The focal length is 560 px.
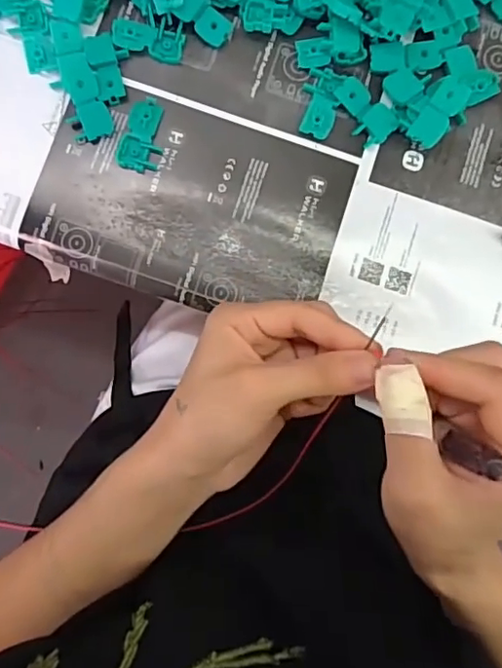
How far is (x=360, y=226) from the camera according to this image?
1.112 feet

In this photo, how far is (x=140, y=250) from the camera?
0.33 meters

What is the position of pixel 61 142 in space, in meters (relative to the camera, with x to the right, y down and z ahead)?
(-0.116, -0.117, 0.320)

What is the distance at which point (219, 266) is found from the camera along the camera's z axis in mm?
333

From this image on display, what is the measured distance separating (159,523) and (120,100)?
23.8 cm

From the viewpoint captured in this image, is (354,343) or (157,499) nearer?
(354,343)

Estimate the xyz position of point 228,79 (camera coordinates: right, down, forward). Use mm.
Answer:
(-14, -159, 327)

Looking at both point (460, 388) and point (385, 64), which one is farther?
point (385, 64)

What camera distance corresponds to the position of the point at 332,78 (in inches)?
12.85

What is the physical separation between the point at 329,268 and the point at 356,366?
0.10m

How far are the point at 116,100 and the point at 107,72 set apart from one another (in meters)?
0.02

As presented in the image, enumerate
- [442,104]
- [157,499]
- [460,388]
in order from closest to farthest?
[460,388] < [157,499] < [442,104]

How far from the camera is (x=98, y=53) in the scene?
1.020 feet

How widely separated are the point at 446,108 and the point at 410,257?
0.09m

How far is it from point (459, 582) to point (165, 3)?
33.9cm

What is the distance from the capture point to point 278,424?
308 mm

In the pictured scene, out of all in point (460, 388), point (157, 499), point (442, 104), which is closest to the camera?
point (460, 388)

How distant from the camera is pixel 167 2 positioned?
11.80 inches

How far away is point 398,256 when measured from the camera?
1.123 feet

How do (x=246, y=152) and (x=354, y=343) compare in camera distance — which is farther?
(x=246, y=152)

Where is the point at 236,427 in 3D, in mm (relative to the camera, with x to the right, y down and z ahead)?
(-7, 40, 263)

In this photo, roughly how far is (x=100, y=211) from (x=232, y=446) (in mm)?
158

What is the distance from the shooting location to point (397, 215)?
34.0 centimetres
